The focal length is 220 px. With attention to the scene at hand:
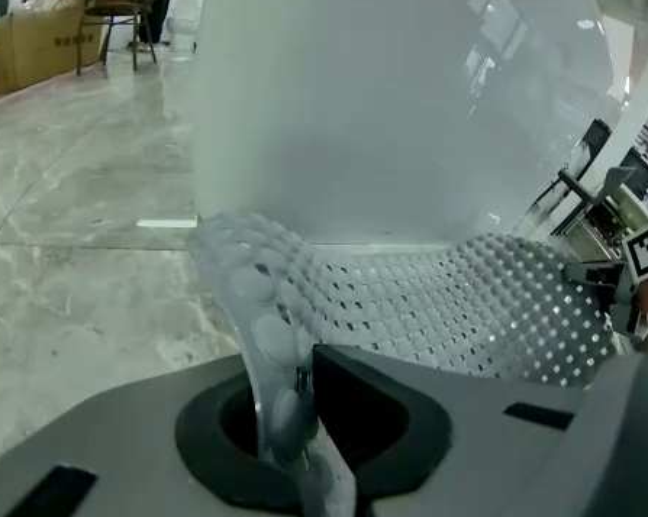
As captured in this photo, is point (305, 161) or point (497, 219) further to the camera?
point (497, 219)

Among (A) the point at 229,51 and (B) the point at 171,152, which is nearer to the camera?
(A) the point at 229,51

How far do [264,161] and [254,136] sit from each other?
2.9 cm

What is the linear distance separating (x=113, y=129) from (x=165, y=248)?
17.43 inches

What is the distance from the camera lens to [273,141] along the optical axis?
0.640 ft

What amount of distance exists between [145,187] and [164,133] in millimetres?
228

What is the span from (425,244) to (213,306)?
0.381m

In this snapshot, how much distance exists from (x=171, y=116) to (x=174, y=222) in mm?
450

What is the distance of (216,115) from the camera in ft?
0.568

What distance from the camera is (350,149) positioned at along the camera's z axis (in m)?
0.226

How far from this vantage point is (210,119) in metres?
0.178

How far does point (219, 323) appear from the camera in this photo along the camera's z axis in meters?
0.206

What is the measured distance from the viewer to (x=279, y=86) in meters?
0.157

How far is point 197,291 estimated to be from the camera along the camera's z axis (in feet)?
0.712

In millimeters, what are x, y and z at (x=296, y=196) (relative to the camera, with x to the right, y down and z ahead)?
(-33, -76, 255)

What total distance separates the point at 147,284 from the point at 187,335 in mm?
77

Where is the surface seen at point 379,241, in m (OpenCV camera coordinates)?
(0.093, -0.029, 0.364)

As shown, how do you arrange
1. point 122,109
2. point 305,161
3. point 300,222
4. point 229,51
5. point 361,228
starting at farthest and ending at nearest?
point 122,109
point 361,228
point 300,222
point 305,161
point 229,51

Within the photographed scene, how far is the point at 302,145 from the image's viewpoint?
0.207 meters

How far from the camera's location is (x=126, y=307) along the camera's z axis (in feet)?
0.569

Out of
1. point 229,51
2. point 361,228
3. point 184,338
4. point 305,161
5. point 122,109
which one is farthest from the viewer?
point 122,109

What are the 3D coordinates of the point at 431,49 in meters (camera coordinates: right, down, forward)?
(0.116, -0.209, 0.156)

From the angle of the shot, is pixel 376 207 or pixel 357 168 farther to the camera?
pixel 376 207
